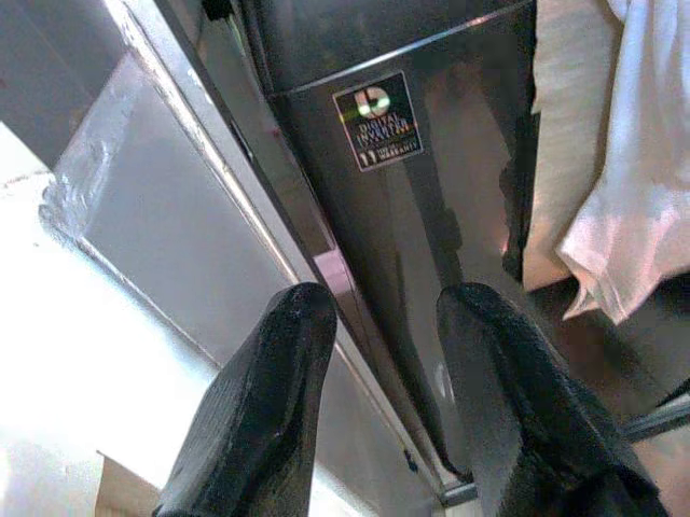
Question: Give me the depth of the spot at (134,345). [inches] Answer in JSON.
Answer: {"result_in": 6.4}

Question: Give me the depth of the spot at (487,169). [inches] Answer in JSON.
Answer: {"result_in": 13.1}

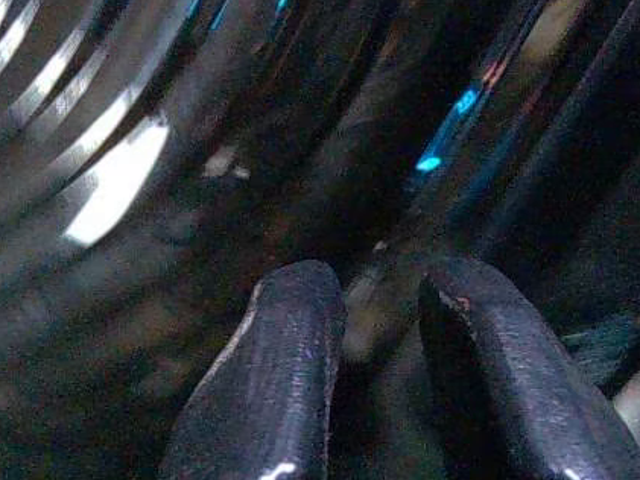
Question: Give me the depth of the spot at (239,354). [inches] Answer in JSON.
Answer: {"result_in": 2.7}

Question: Give me the depth of the spot at (484,391). [inches] Answer in JSON.
Answer: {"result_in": 2.6}

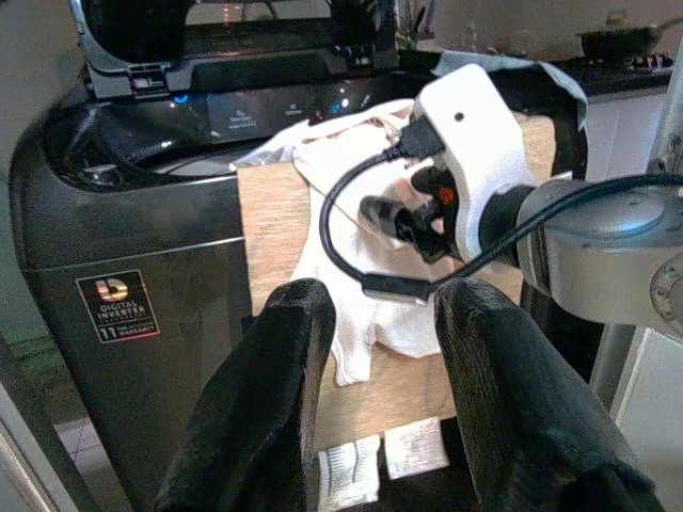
Question: Give me the depth of the spot at (625,187). [inches] Answer in JSON.
Answer: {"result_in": 7.6}

Question: Give me the depth of the spot at (295,150). [inches] Answer in JSON.
Answer: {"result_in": 13.2}

